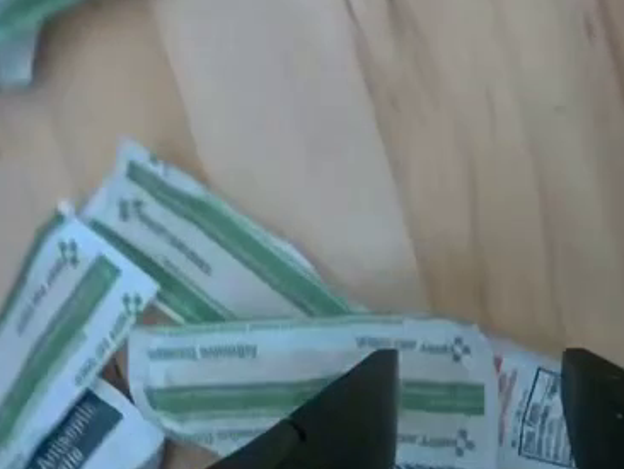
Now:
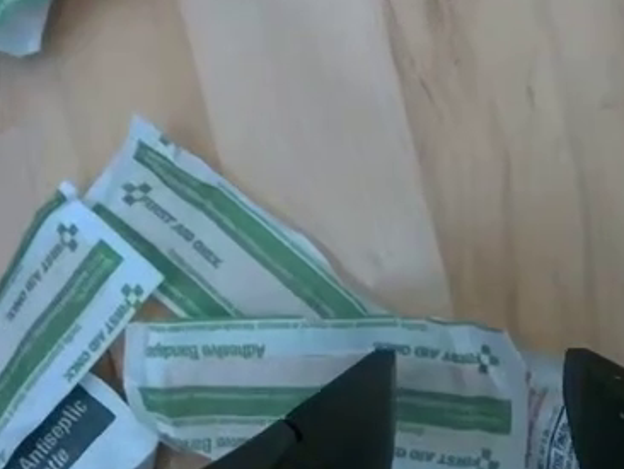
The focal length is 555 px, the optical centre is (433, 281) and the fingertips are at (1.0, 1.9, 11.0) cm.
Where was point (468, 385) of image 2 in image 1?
[444, 373]
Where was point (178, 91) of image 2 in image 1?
[164, 114]
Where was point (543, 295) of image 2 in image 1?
[508, 288]
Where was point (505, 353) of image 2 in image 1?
[476, 343]
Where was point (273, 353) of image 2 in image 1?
[265, 352]
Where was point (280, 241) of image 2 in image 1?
[266, 248]
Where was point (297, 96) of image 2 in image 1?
[276, 112]
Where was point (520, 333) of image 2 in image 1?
[489, 323]
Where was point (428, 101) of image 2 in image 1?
[396, 112]
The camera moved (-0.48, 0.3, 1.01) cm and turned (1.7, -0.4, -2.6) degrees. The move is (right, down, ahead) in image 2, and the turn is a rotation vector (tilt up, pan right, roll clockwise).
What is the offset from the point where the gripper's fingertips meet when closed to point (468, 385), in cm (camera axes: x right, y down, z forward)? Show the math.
Match in image 1: (444, 373)
Lens distortion: small
Without the rotation = (444, 373) rotated by (-1.7, 0.4, 2.6) degrees = (443, 391)
Disparity in x = 443 - 468 = -25 px
Pixels from centre = 443 - 433 = 10 px
Depth = (focal length * move right - pixels from centre * move ahead) / disparity = (555 * (-0.48) - 10 * 1.01) / (-25) = (-266.4 - 10.1) / (-25) = -276.5 / (-25) = 11.1 cm
Right of the camera = (x - centre x) * depth / focal length = (468 - 433) * 11.1 / 555 = 0.7 cm
Down from the camera = (y - centre y) * depth / focal length = (385 - 281) * 11.1 / 555 = 2.1 cm
From the fingertips = (right, down, depth) - fingertips = (0.7, 2.1, 11.1) - (1.0, 1.9, 11.0) = (-0.3, 0.2, 0.1) cm
Between the fingers? yes
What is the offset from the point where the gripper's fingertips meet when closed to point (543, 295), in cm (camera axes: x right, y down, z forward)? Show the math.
Match in image 1: (508, 288)
Lens distortion: small
Without the rotation = (508, 288) rotated by (-1.7, 0.4, 2.6) degrees = (511, 308)
Disparity in x = 511 - 543 = -32 px
Pixels from centre = 511 - 433 = 78 px
Depth = (focal length * move right - pixels from centre * move ahead) / disparity = (555 * (-0.48) - 78 * 1.01) / (-32) = (-266.4 - 78.78) / (-32) = -345.18 / (-32) = 10.8 cm
Right of the camera = (x - centre x) * depth / focal length = (543 - 433) * 10.8 / 555 = 2.1 cm
Down from the camera = (y - centre y) * depth / focal length = (295 - 281) * 10.8 / 555 = 0.3 cm
From the fingertips = (right, down, depth) - fingertips = (2.1, 0.3, 10.8) - (1.0, 1.9, 11.0) = (1.1, -1.6, -0.2) cm
Between the fingers? maybe
